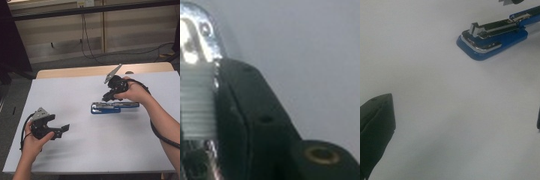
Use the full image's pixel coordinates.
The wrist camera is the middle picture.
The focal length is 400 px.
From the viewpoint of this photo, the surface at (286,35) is 8 in away.
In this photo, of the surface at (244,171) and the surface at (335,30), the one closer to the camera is the surface at (244,171).
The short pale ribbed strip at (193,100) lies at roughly 4 in from the camera.
